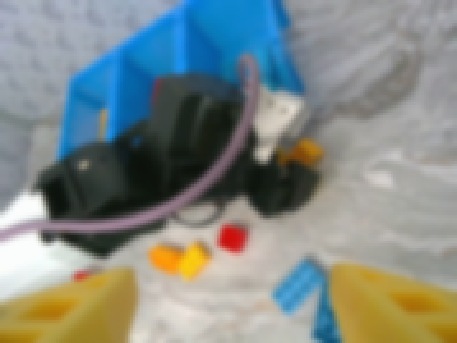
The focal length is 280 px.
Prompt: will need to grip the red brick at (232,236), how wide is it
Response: 0.038 metres.

